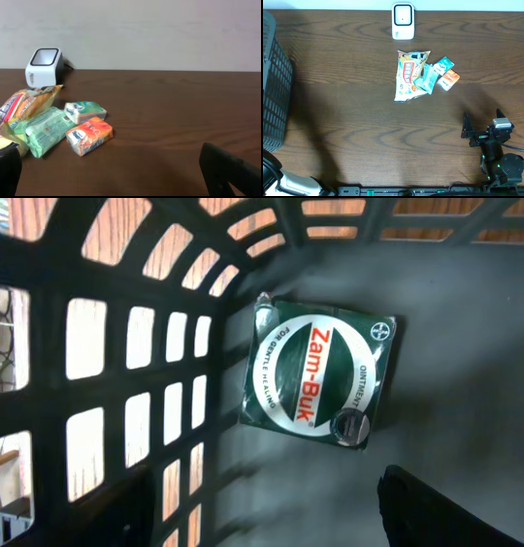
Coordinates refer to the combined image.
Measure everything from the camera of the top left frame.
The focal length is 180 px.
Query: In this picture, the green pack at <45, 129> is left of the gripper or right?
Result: left
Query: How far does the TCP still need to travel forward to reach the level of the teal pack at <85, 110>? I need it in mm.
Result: 226
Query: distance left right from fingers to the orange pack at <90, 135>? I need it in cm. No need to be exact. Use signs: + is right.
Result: -3
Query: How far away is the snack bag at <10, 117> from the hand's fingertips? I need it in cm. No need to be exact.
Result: 27
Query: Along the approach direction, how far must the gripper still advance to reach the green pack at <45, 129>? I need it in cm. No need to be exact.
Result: 18
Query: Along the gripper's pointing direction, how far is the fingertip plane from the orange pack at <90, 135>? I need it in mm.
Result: 173
